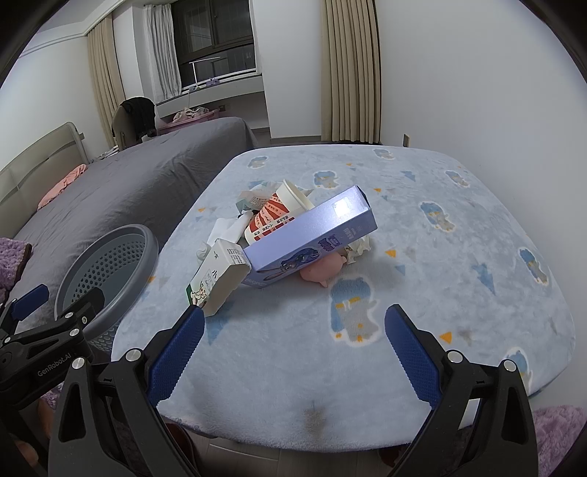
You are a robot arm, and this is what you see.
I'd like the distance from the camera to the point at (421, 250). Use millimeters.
Around 278 millimeters.
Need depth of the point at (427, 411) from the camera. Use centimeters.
Around 13.5 centimeters.
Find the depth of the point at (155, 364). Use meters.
Around 0.062 meters.
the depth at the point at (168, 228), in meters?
Around 0.666 meters.
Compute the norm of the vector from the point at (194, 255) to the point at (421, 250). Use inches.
Around 12.8 inches.
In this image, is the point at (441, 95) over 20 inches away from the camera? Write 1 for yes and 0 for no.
1
